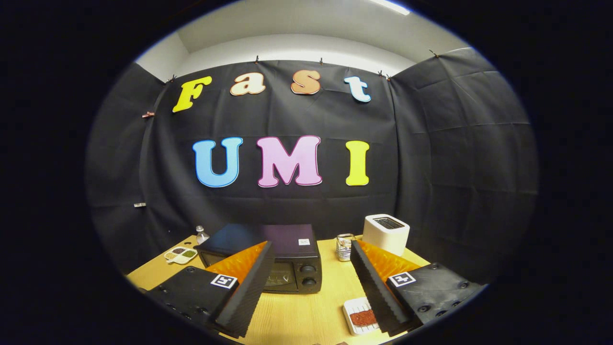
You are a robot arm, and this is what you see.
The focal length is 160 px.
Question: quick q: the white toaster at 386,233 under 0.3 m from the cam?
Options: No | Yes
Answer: No

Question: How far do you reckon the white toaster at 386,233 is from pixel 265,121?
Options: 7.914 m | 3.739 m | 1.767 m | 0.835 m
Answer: 0.835 m

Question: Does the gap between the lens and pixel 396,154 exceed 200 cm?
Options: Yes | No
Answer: No

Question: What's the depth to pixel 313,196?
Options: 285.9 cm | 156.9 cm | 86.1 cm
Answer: 86.1 cm

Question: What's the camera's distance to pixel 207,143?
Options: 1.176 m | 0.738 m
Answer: 0.738 m

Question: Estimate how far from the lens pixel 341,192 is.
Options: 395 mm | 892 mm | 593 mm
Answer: 892 mm

